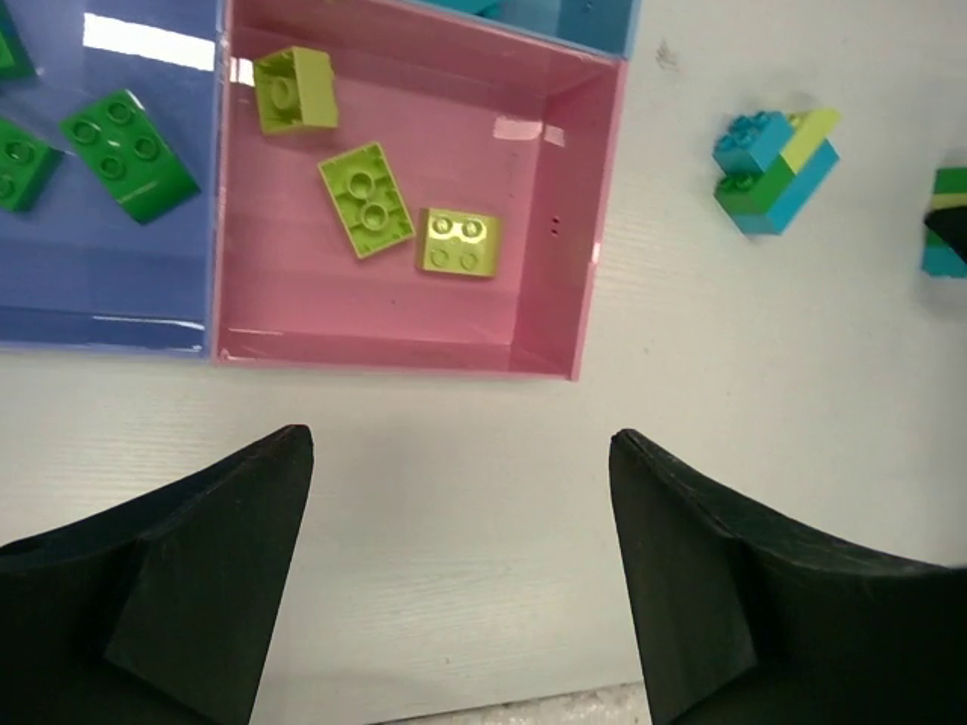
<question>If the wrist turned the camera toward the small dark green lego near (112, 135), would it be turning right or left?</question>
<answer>Left</answer>
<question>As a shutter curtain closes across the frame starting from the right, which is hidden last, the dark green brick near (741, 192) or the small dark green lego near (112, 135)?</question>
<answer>The small dark green lego</answer>
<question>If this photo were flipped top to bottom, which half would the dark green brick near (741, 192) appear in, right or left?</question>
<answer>Right</answer>
